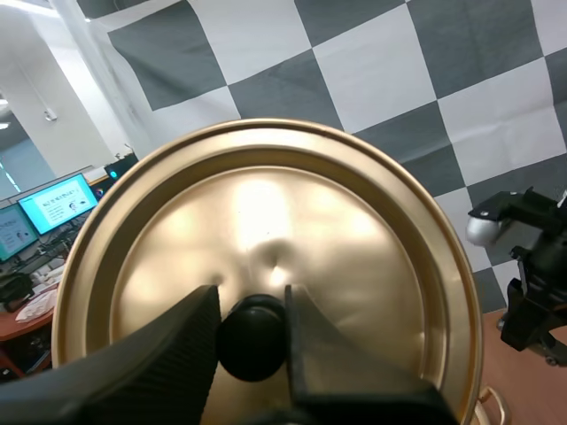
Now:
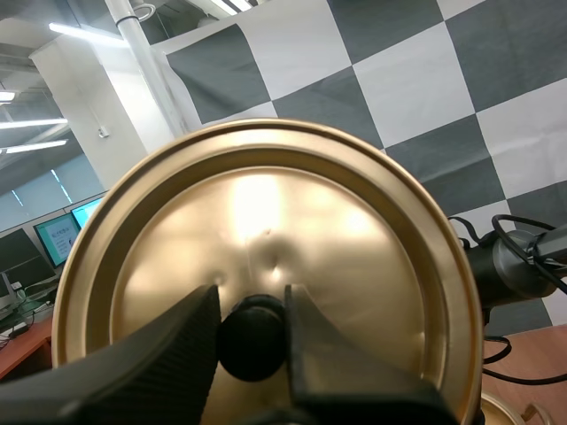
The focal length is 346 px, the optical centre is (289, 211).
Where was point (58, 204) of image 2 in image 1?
[4, 193]
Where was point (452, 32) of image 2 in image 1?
[413, 15]
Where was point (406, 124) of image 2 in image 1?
[368, 111]
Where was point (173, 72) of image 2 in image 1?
[116, 52]
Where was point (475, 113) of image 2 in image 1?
[436, 100]
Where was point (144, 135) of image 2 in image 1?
[97, 120]
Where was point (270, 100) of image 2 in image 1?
[226, 85]
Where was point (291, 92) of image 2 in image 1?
[248, 76]
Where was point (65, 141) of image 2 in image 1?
[6, 124]
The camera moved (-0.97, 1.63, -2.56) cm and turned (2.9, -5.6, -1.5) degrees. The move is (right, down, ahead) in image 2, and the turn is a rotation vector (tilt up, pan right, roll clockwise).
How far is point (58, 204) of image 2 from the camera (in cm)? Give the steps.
In image 1: (4, 193)
Lens distortion: small
Without the rotation = (4, 193) rotated by (-2.9, 5.6, 1.5) degrees = (57, 205)
Shift in x = 57 - 58 = -1 px, too small to triangulate
Depth ≈ 493.7 cm
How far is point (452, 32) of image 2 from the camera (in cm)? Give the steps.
In image 1: (413, 15)
Lens distortion: small
Without the rotation = (413, 15) rotated by (-2.9, 5.6, 1.5) degrees = (454, 34)
Shift in x = 454 - 452 = 2 px, too small to triangulate
Depth ≈ 54.8 cm
